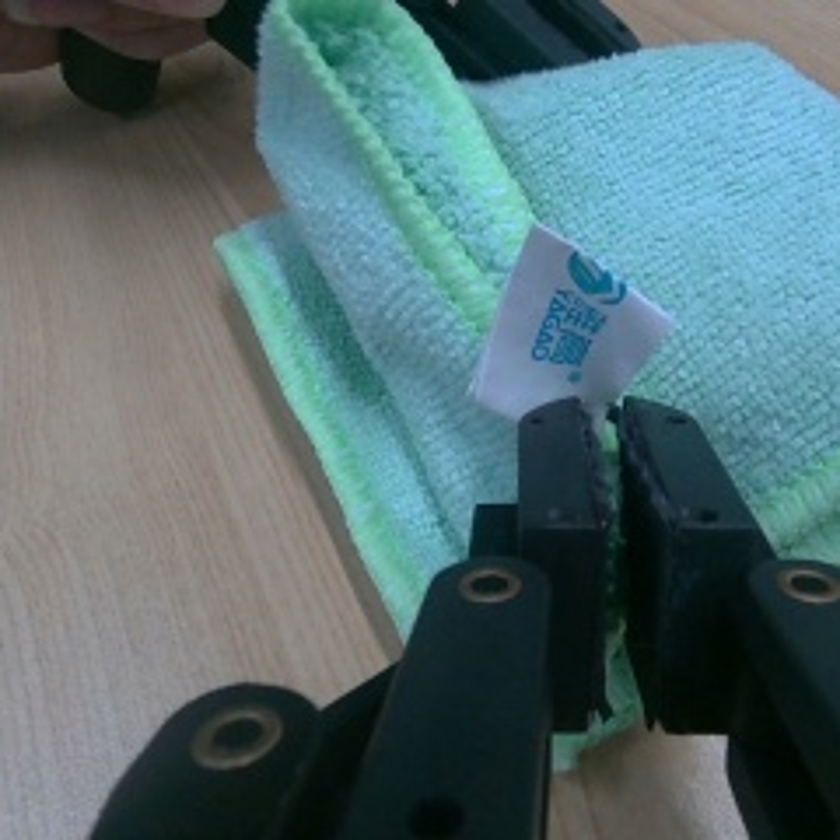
Tell me the distance between the camera and the white tag located at column 579, row 323. In mm, please. Answer: About 89 mm from the camera.
Determine whether the white tag located at column 579, row 323 is narrower than 40 mm. Answer: yes
